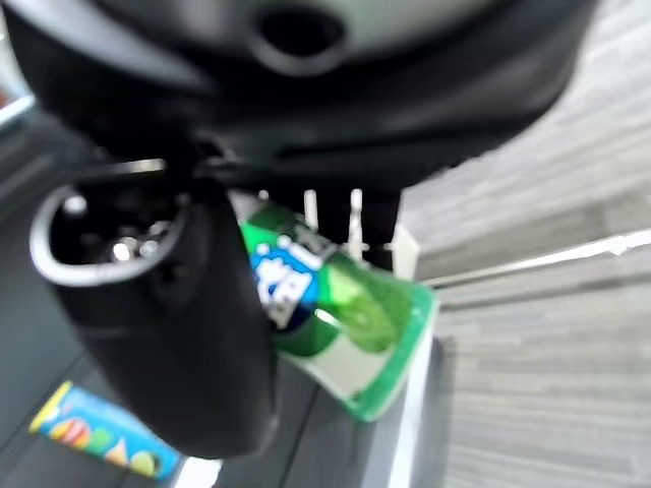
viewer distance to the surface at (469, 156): 0.063 m
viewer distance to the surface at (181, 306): 0.057 m
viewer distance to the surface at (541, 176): 1.015 m
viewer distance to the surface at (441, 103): 0.049 m
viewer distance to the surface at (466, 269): 1.017 m
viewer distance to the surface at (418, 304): 0.095 m
